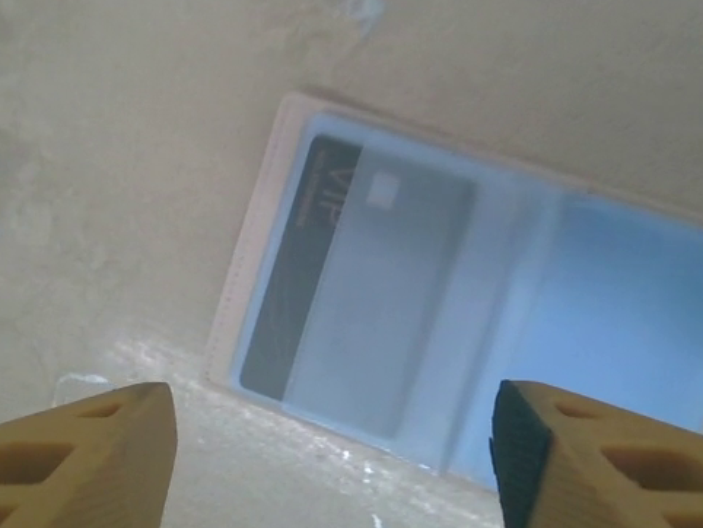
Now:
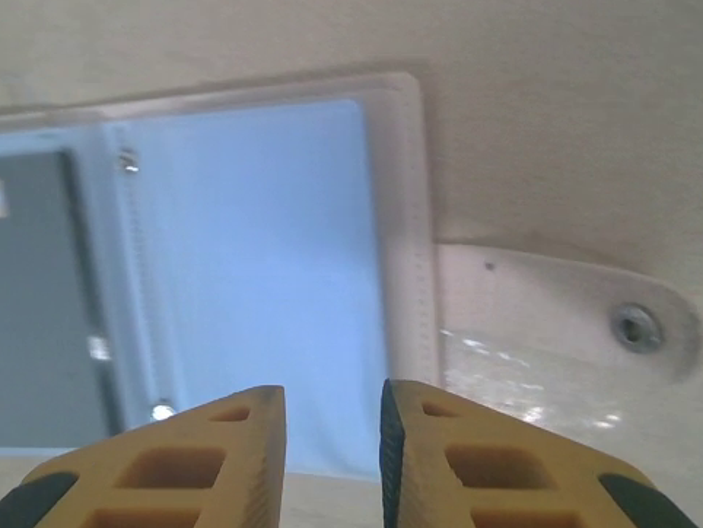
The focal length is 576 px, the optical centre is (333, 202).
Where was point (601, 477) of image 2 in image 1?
on the gripper
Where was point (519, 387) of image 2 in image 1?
out of view
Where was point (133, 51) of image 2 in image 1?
[472, 129]
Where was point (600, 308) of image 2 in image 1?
out of view
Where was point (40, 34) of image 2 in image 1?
[393, 90]
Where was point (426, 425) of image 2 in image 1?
on the gripper
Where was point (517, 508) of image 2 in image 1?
on the gripper
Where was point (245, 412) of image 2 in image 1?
on the gripper
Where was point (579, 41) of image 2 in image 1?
out of view
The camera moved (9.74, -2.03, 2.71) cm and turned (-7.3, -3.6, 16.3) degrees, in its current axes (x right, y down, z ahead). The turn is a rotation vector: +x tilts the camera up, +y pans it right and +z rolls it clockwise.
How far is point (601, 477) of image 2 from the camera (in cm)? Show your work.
Match in image 1: it moves with the camera, so can't triangulate
Depth ≈ 6.3 cm
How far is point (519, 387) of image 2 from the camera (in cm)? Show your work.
Match in image 1: out of view, so can't triangulate
Depth ≈ 14.4 cm
